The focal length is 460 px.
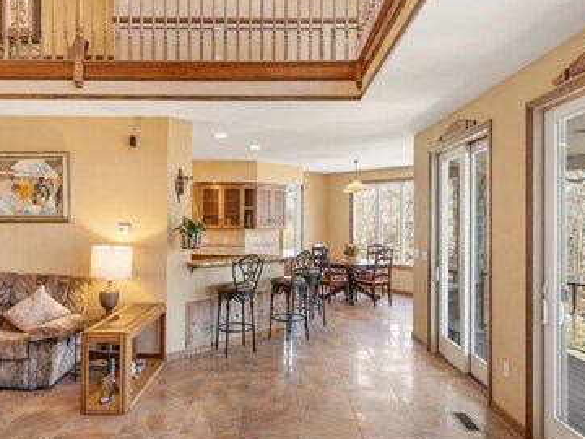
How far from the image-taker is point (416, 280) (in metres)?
5.85

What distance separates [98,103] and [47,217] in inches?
55.2

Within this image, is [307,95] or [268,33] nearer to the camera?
[307,95]

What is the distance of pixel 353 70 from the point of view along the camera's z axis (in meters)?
4.21

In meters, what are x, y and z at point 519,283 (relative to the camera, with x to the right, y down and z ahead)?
(1.62, 0.46, 3.37)

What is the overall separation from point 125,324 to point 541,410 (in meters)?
3.20

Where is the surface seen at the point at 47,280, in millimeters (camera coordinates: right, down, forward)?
(-2519, 627, 4563)

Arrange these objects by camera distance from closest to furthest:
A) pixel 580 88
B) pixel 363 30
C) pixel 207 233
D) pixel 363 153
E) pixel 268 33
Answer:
pixel 580 88 < pixel 363 30 < pixel 268 33 < pixel 363 153 < pixel 207 233

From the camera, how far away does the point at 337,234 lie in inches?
433

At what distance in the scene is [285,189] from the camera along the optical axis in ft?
33.1

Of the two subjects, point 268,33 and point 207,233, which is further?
point 207,233

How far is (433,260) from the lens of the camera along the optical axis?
529 centimetres

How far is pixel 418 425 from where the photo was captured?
340cm

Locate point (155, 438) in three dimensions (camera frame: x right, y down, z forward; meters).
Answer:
(-0.95, 1.51, 3.09)

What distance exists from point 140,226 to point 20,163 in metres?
1.45

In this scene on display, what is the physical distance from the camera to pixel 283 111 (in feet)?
15.4

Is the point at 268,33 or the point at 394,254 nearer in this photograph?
the point at 268,33

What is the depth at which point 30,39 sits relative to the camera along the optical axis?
401 cm

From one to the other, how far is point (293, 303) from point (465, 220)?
2851mm

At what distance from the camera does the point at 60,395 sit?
12.6 ft

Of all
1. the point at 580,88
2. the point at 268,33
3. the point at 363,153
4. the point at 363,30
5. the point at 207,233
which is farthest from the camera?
the point at 207,233

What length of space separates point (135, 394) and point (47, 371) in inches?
34.3

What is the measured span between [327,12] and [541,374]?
406cm
